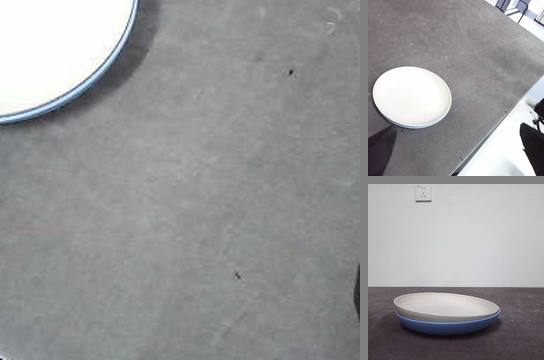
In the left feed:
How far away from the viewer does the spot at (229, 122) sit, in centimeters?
Somewhere near 43 cm.

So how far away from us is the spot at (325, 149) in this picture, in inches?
Looks like 16 in.

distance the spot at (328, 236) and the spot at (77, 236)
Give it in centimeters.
Around 16 cm.

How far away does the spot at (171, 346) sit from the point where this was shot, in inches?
Approximately 15 in.

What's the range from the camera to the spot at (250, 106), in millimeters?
431 mm, roughly.

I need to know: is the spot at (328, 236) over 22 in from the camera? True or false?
False.

